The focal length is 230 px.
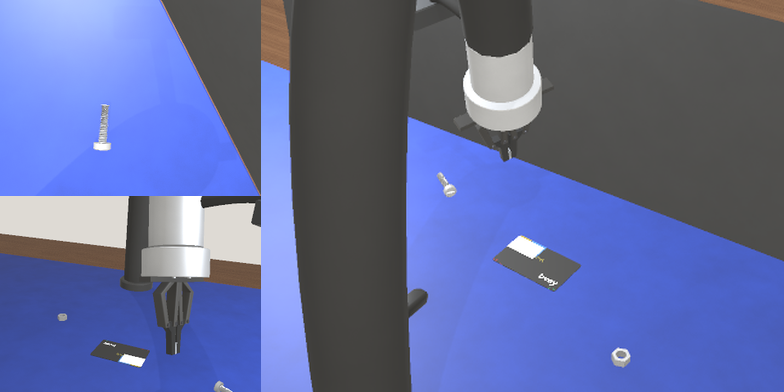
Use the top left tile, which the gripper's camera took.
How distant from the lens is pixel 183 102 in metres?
0.228

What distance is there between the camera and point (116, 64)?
0.742ft

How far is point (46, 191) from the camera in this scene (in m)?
0.213

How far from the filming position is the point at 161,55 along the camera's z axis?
230 millimetres

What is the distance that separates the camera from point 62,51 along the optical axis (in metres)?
0.224

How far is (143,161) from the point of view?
0.221m

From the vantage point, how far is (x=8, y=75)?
21.9 centimetres

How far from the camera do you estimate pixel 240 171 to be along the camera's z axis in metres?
0.227

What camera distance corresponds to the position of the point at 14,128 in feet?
0.707
